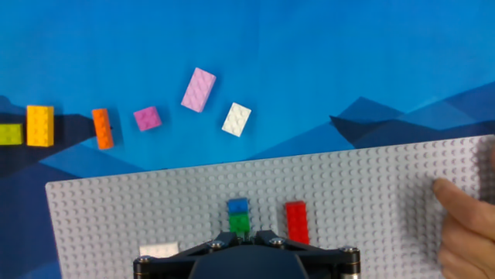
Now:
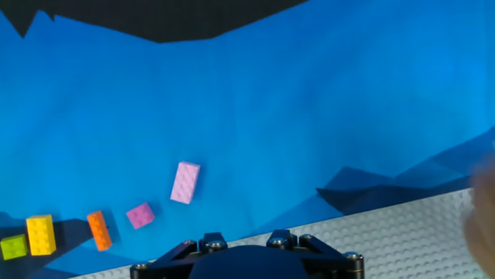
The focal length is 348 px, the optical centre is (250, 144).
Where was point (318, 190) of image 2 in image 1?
[331, 117]
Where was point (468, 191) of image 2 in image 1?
[477, 138]
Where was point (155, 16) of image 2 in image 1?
out of view
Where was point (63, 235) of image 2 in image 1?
[63, 130]
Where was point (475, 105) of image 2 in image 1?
out of view
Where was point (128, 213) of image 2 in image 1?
[135, 113]
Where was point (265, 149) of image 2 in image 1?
[284, 68]
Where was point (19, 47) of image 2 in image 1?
out of view
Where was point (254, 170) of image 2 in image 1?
[269, 89]
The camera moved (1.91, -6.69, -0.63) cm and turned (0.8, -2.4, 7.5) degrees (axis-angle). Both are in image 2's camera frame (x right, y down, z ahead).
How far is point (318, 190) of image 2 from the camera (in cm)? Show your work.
Same point in image 1: (331, 117)
Lens distortion: small
Corrected for the turn = (331, 117) rotated by (-0.8, 2.4, -7.5) degrees = (342, 110)
Shift in y = 110 - 190 = -80 px
Pixels from centre = 110 - 144 = -34 px
Depth = (focal length × move down - pixels from centre × move ahead) / shift = (348 × (-6.69) - (-34) × (-0.63)) / (-80) = (-2328.12 - 21.42) / (-80) = -2349.54 / (-80) = 29.4 cm
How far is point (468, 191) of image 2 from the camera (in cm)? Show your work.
Same point in image 1: (477, 138)
Lens distortion: small
Corrected for the turn = (477, 138) rotated by (-0.8, 2.4, -7.5) degrees = (496, 111)
Shift in y = 111 - 191 = -80 px
Pixels from centre = 111 - 144 = -33 px
Depth = (focal length × move down - pixels from centre × move ahead) / shift = (348 × (-6.69) - (-33) × (-0.63)) / (-80) = (-2328.12 - 20.79) / (-80) = -2348.91 / (-80) = 29.4 cm
